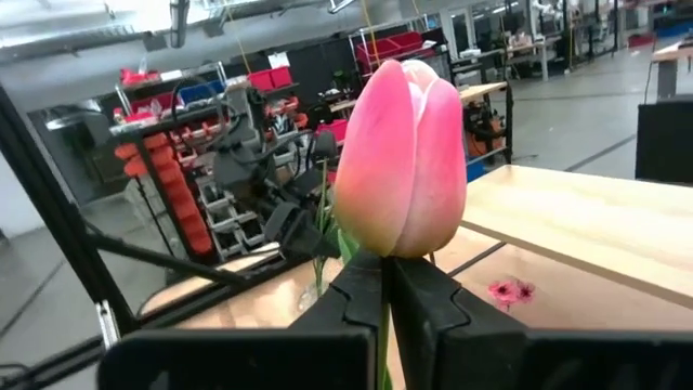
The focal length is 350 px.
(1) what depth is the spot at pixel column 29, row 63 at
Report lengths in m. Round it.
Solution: 4.0 meters
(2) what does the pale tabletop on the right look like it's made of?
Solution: light wood
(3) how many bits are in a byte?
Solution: eight
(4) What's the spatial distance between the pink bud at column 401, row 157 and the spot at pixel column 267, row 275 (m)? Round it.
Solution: 0.7 meters
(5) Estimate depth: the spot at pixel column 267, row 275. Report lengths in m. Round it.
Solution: 0.8 meters
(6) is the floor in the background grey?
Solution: yes, the floor back there is grey.
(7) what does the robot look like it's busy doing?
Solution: handling a flower
